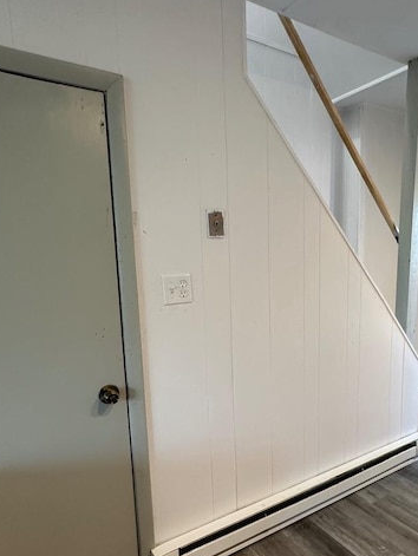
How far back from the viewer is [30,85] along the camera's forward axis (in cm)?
149

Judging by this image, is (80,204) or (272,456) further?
(272,456)

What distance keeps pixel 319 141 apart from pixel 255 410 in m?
2.16

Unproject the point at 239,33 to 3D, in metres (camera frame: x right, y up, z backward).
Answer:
(0.15, 0.99, -1.83)

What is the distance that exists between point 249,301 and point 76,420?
0.86m

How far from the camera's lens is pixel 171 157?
1.66 metres

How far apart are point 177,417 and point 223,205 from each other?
91 cm

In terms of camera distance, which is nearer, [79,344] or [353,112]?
[79,344]

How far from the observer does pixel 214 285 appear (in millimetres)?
1757

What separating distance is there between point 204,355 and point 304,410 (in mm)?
710

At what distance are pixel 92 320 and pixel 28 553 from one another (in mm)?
882

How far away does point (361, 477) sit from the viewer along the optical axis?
7.31 feet

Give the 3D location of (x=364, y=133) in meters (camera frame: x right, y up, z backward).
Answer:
(1.28, 1.14, -3.33)

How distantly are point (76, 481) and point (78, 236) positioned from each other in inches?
35.9

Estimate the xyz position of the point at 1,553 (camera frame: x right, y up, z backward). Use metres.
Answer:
(-0.72, -0.98, -1.43)

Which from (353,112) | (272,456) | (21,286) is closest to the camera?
(21,286)

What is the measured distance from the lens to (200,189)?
172 centimetres

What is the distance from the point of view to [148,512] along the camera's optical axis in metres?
1.61

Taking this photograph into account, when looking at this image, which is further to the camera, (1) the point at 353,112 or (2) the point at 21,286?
(1) the point at 353,112

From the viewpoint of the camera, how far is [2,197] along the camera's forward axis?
1444 mm

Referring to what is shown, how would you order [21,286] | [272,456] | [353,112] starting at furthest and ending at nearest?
[353,112]
[272,456]
[21,286]

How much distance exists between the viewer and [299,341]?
2.01 metres

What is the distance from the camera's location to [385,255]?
3.38m
